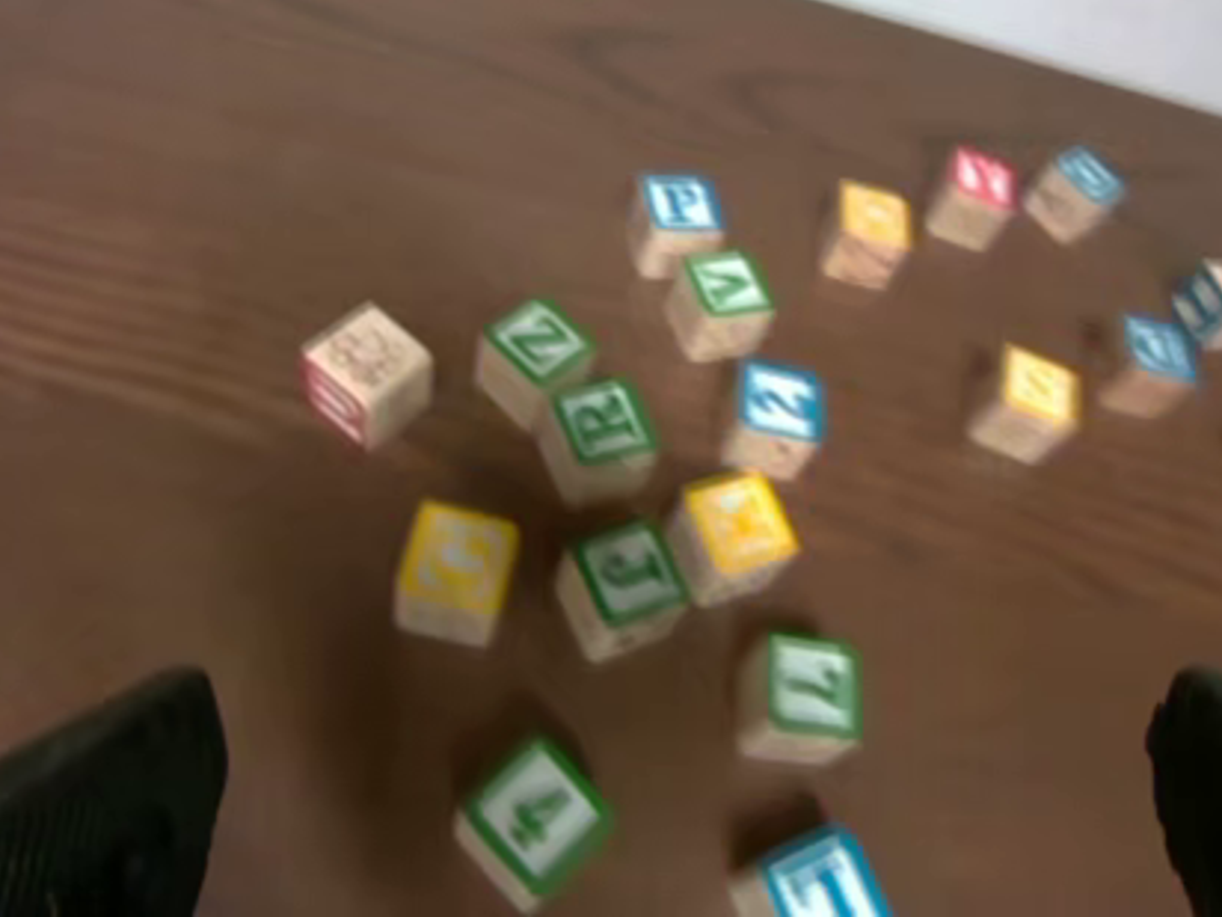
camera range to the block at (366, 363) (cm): 31.8
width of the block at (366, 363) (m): 0.041
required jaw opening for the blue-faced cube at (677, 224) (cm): 3.9
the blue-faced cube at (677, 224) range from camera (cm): 38.9
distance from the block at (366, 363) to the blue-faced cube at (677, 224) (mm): 137
